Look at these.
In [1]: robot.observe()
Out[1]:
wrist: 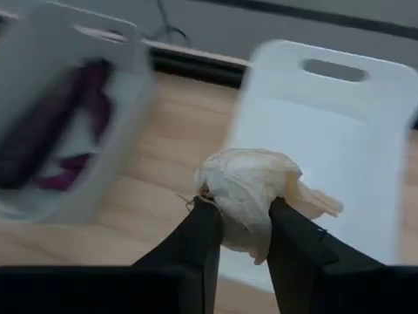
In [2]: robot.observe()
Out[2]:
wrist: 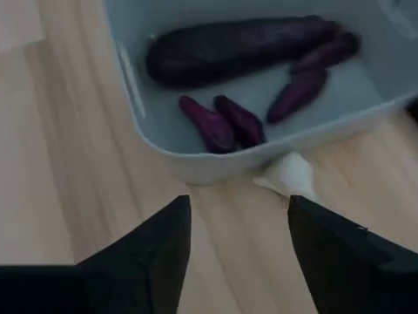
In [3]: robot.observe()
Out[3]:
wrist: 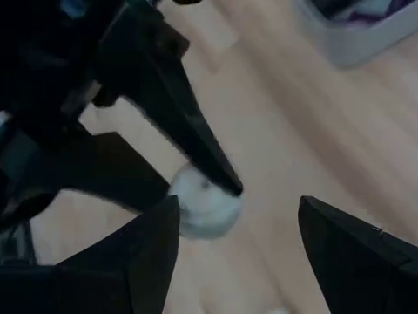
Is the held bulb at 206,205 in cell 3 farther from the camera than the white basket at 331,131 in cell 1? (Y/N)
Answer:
N.
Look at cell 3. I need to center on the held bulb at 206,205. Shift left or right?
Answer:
left
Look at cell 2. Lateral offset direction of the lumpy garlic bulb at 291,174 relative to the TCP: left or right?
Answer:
right
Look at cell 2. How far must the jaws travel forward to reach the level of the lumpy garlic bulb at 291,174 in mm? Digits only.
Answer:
85
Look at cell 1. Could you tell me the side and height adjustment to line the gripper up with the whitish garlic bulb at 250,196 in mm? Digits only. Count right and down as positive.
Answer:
[1, -11]
